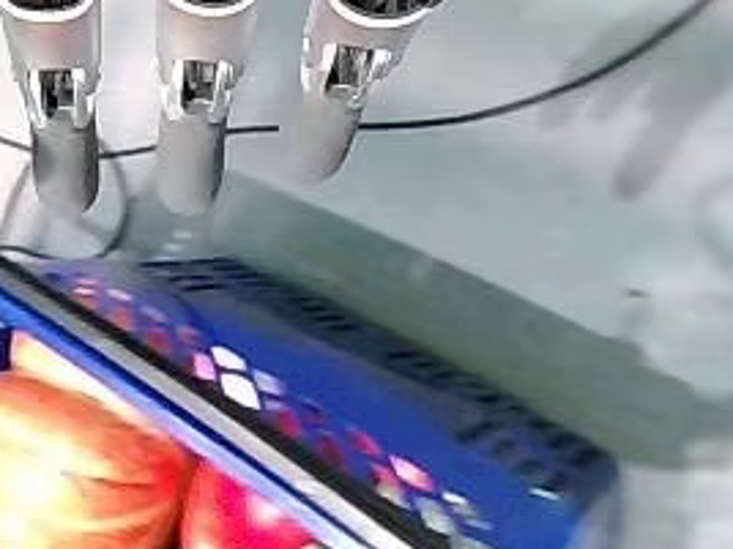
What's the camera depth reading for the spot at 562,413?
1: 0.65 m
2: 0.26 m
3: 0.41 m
1
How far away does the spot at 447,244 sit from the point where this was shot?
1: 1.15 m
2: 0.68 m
2
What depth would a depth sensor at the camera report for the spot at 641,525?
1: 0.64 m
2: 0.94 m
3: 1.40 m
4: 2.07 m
1
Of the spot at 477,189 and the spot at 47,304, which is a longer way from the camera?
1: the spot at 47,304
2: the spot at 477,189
2
